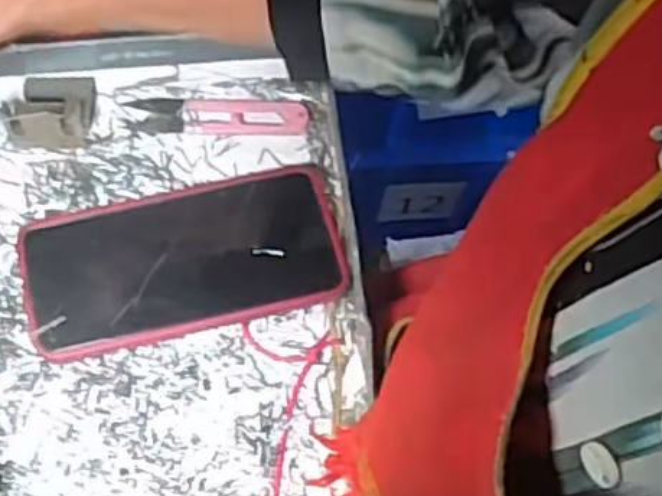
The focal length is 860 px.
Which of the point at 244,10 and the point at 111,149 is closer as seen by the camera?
the point at 244,10

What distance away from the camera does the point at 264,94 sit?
0.501 metres

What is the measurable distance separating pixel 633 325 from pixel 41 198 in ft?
1.110

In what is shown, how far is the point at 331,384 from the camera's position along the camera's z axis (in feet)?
1.414

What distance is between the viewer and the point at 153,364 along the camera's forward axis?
1.386 feet

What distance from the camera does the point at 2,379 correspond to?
0.398m

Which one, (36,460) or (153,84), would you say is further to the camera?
(153,84)

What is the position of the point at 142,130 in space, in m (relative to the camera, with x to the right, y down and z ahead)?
(-0.106, -0.066, 0.483)

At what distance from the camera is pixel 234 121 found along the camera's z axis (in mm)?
491

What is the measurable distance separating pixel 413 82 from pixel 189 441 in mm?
197

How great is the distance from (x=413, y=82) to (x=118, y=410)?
0.204 m

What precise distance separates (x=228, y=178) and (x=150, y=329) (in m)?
0.100

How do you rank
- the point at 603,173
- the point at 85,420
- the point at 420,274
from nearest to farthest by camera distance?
1. the point at 603,173
2. the point at 85,420
3. the point at 420,274

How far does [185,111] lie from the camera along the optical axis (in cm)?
49.2

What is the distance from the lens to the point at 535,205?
0.264 m

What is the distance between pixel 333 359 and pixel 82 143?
0.602ft

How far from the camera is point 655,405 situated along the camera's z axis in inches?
8.33

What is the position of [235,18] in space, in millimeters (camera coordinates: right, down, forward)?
(-40, -95, 365)

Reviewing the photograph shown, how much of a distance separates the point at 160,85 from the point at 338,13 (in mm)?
167

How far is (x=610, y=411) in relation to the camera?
22.5 centimetres

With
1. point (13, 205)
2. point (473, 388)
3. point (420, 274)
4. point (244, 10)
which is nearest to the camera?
point (473, 388)

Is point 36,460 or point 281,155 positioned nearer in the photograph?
point 36,460

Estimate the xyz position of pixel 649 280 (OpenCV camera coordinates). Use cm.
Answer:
(7.6, 0.8, 21.3)
